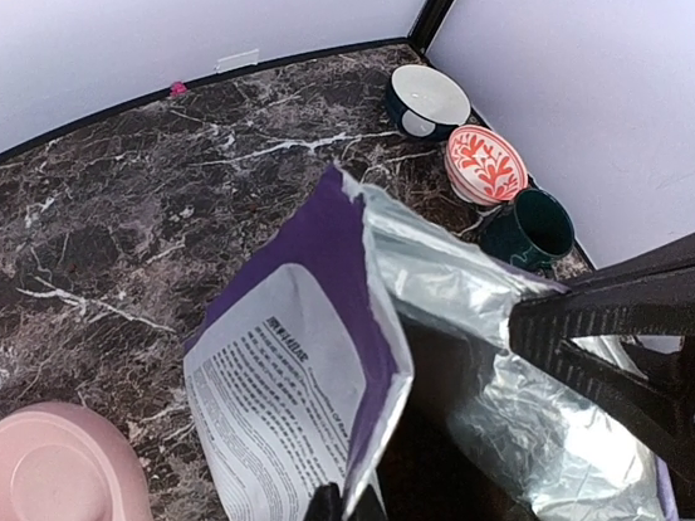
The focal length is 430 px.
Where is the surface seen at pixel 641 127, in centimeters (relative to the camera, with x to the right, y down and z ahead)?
(40.0, -18.2, 47.4)

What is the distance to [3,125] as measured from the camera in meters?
0.373

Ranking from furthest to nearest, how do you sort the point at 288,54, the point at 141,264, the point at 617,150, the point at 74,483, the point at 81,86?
the point at 288,54, the point at 617,150, the point at 81,86, the point at 141,264, the point at 74,483

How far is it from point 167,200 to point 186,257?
70 mm

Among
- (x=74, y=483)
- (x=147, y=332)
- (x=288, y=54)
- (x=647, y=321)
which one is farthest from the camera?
(x=288, y=54)

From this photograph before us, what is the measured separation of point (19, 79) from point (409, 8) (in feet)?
1.931

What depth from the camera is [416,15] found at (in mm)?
667

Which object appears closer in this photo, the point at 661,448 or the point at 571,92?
the point at 661,448

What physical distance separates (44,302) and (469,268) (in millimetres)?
389

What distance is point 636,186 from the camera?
515 millimetres

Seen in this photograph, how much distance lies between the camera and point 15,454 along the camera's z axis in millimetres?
257

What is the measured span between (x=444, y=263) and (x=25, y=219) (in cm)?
43.8

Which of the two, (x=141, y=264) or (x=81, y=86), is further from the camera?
(x=81, y=86)

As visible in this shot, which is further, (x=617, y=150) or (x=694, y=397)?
(x=617, y=150)

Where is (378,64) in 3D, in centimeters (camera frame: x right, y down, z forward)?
(4.9, -29.9, 61.6)

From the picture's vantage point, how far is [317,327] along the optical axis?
130mm

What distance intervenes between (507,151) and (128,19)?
489 millimetres

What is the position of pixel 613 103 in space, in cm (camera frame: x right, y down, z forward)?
(37.0, -21.8, 49.4)

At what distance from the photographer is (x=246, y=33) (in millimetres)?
511

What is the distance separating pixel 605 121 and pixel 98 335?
2.205ft

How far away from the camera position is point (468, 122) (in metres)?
0.612

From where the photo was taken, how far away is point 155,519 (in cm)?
29.1

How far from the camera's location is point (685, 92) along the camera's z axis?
400 mm
